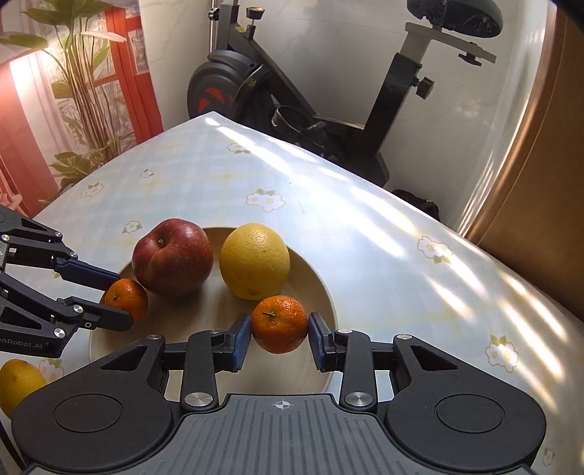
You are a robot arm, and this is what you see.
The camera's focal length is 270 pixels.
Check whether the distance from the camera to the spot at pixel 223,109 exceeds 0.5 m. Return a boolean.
True

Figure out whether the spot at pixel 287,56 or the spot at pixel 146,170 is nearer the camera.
The spot at pixel 146,170.

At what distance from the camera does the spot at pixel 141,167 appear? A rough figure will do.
Approximately 0.37 m.

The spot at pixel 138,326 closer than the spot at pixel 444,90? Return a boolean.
True

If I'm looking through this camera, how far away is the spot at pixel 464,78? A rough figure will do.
Approximately 0.55 m.

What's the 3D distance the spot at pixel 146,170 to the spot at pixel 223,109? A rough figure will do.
Approximately 0.65 m.

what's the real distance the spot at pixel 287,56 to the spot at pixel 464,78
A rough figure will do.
Approximately 0.68 m.

